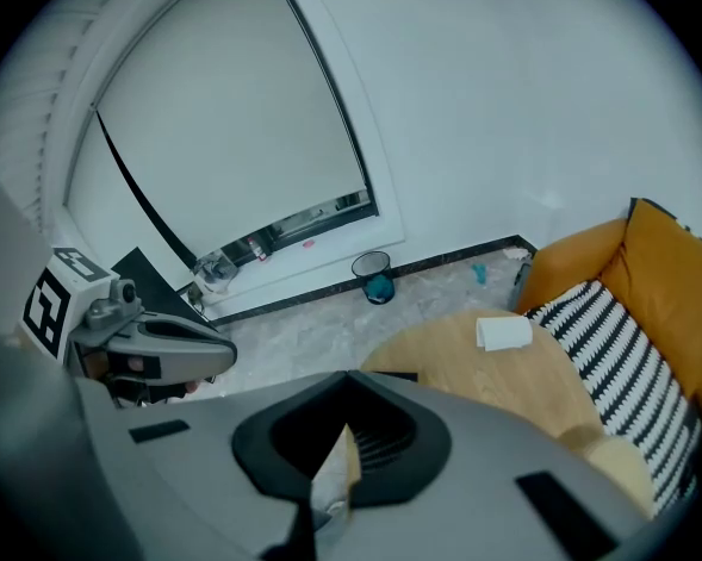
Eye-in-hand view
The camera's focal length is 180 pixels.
Is it more than 0.7 m from the camera to the spot at column 328, row 365? Return a boolean. true
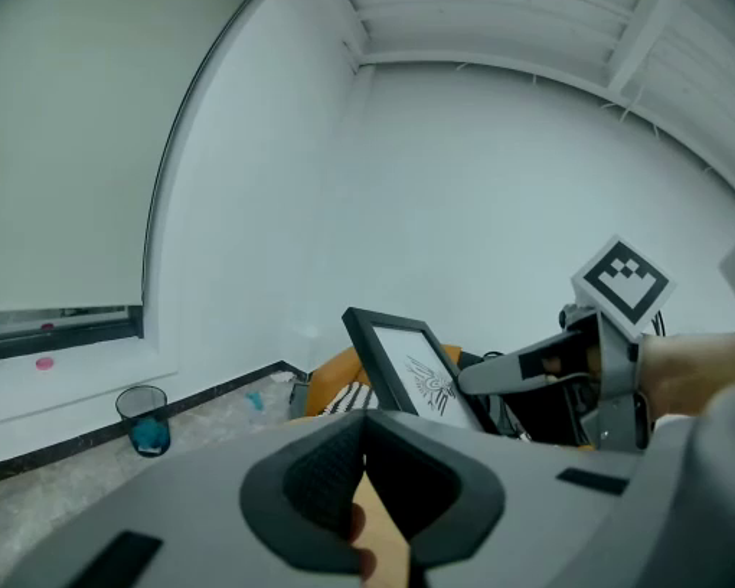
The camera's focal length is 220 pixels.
Is it more than 2 m from the camera to the spot at column 313, row 149? Return a boolean. false
